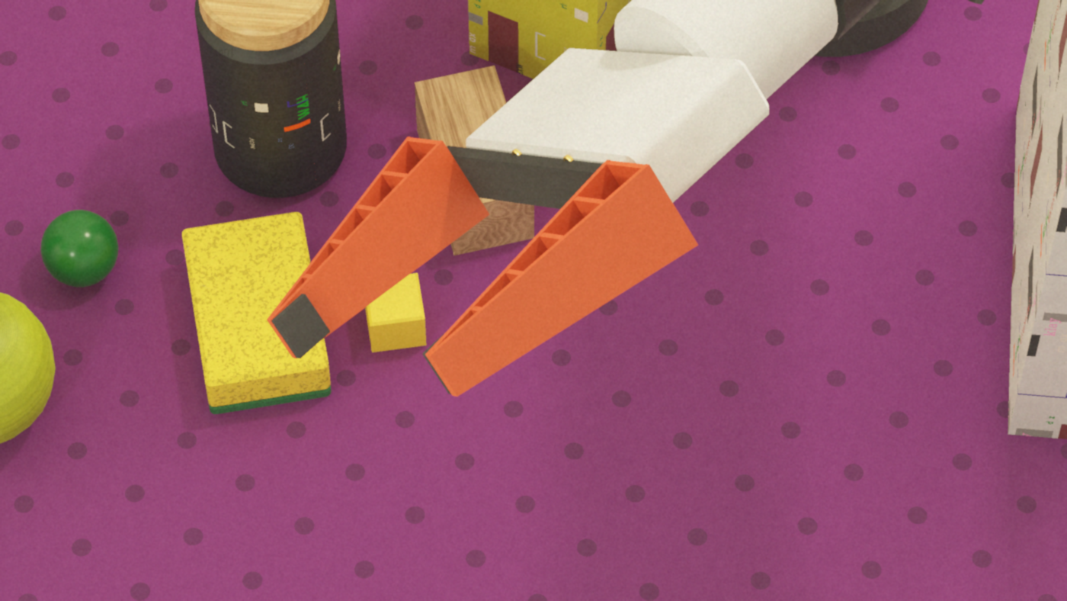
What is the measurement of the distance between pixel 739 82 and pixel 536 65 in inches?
19.66

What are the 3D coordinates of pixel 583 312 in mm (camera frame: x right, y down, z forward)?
(17, 4, 1137)

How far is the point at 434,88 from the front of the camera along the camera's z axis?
5.351ft

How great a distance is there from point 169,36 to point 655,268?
0.609 meters

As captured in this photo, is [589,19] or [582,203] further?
[589,19]

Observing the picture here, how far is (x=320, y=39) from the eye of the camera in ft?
5.097

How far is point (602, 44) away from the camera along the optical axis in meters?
1.643

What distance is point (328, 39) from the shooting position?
5.119 feet

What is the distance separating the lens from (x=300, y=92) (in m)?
1.572

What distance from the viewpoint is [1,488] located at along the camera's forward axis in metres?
1.561

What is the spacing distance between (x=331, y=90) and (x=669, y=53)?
40.2 centimetres

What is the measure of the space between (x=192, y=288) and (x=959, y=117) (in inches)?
15.17

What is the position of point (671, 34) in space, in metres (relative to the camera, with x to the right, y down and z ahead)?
(0.049, -0.094, 1.207)

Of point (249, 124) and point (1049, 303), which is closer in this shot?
point (1049, 303)

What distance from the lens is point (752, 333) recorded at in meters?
1.605

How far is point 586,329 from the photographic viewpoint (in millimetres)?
1606

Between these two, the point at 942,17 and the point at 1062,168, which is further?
the point at 942,17
